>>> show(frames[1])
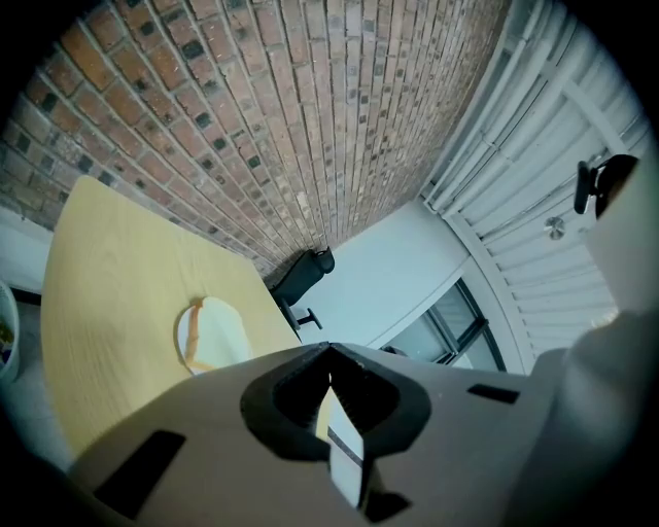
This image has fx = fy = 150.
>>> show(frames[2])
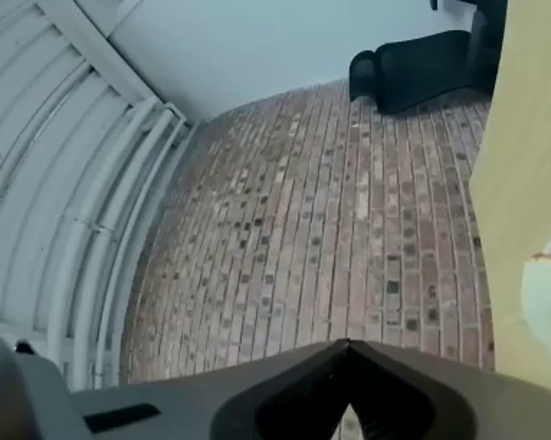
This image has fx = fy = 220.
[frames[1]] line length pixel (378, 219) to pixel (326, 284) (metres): 0.99
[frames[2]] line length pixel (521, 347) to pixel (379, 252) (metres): 0.53
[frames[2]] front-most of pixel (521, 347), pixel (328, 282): pixel (521, 347)
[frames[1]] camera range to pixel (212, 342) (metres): 0.21
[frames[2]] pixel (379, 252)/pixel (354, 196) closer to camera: pixel (379, 252)
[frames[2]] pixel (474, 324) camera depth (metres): 0.42
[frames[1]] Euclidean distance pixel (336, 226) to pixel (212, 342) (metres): 1.21
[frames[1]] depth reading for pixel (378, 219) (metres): 1.81
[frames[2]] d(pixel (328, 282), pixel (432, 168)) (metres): 0.62
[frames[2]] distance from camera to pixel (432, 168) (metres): 0.71
